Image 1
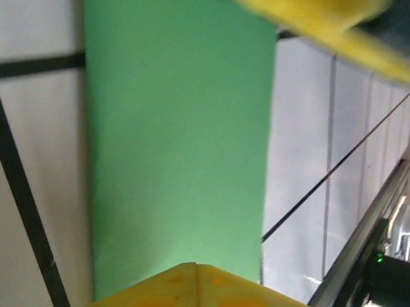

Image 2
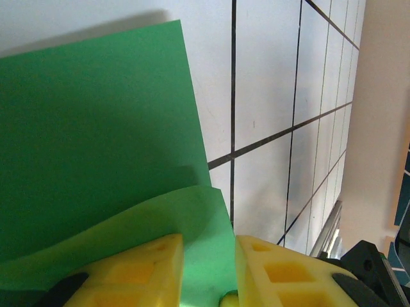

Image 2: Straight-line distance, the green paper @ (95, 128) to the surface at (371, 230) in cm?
Estimated: 72.2 cm.
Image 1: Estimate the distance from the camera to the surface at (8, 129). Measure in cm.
Around 6.4 cm.
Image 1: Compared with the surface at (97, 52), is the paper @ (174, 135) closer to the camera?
No
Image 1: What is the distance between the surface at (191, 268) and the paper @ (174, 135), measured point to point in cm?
I get 4.3 cm.
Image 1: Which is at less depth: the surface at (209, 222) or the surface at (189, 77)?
The surface at (189, 77) is closest.
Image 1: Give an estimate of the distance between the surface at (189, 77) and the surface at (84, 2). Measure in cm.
Just about 4.1 cm.
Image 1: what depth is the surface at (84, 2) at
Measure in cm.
Close to 7.3 cm.
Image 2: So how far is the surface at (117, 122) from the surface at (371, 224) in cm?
approx 70.9 cm
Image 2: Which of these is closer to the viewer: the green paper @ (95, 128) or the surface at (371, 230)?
That would be the green paper @ (95, 128).
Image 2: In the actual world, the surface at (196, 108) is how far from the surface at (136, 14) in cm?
Best guess: 3.8 cm.
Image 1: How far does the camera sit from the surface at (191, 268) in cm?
Estimated at 8.4 cm.
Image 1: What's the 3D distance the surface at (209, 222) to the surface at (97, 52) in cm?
Roughly 7.8 cm.
